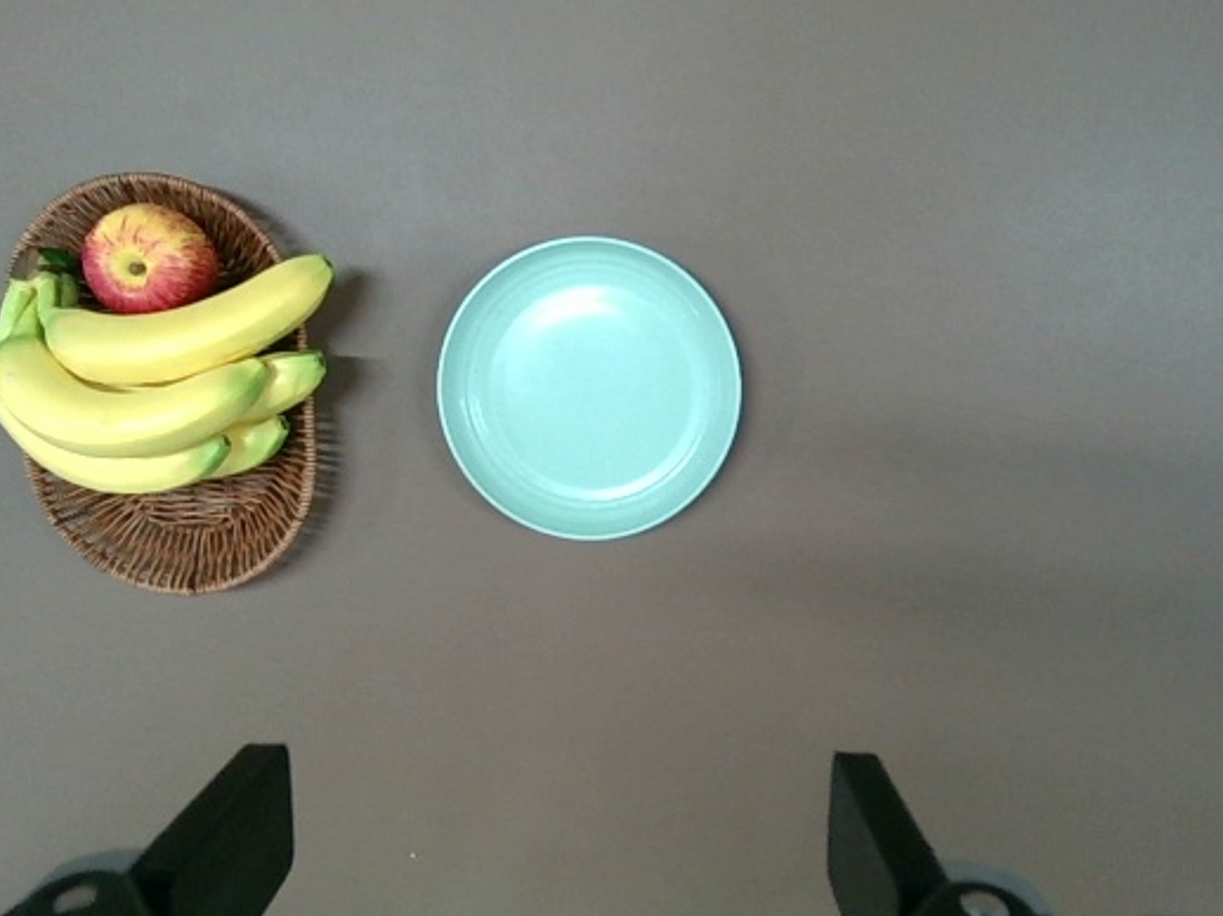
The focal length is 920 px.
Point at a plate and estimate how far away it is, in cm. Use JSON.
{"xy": [589, 388], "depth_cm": 62.0}
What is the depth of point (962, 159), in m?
0.59
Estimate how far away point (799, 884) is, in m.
0.69
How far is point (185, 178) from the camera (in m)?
0.61
